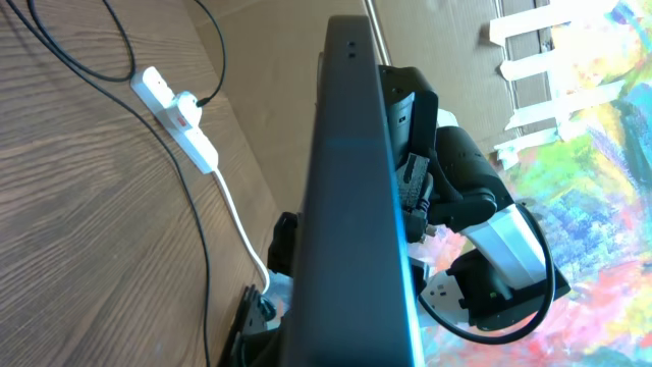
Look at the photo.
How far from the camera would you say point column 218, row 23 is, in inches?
33.6
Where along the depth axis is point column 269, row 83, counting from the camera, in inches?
35.8
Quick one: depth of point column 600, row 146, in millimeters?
986
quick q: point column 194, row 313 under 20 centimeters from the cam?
Nope.
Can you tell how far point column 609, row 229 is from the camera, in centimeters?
109.5
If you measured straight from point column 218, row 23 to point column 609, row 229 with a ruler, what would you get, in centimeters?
137.4
